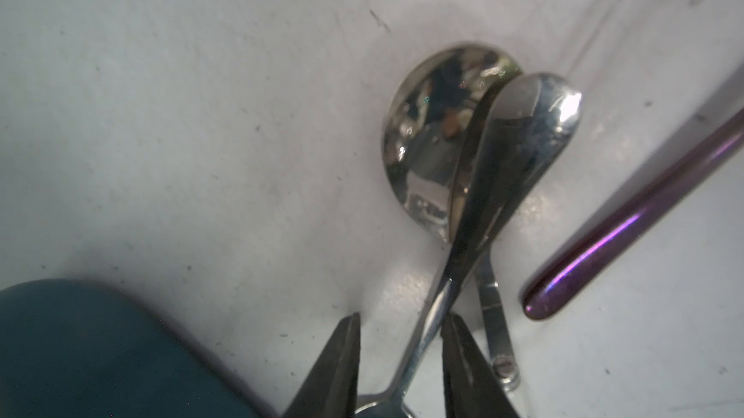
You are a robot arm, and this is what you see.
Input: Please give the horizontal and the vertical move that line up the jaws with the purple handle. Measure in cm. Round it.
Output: 5 to the right, 3 up
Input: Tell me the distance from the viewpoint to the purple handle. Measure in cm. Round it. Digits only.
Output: 8
